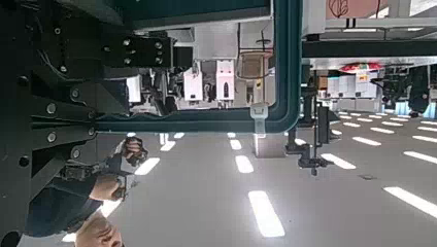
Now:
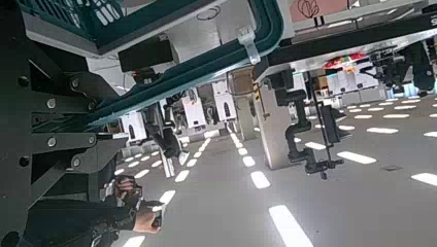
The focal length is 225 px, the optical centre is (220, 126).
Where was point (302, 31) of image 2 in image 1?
[331, 29]
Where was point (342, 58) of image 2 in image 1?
[361, 64]
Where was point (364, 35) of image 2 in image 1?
[389, 47]
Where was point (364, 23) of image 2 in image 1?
[390, 34]
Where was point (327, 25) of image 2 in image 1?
[356, 28]
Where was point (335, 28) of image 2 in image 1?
[362, 34]
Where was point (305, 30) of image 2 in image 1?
[334, 29]
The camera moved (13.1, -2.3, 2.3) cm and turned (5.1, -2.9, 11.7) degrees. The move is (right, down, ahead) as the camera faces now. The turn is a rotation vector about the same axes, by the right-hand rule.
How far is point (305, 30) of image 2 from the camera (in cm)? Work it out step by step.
In image 1: (334, 29)
Lens distortion: small
With the camera's turn undone = (334, 29) rotated by (-5.1, 2.9, -11.7) degrees = (324, 28)
Disparity in x = 324 - 305 = 19 px
Pixels from centre = 324 - 220 = 104 px
Depth = (focal length * move right - pixels from centre * move ahead) / disparity = (225 * 13.1 - 104 * 2.3) / 19 = (2947.5 - 239.2) / 19 = 2708.3 / 19 = 142.5 cm
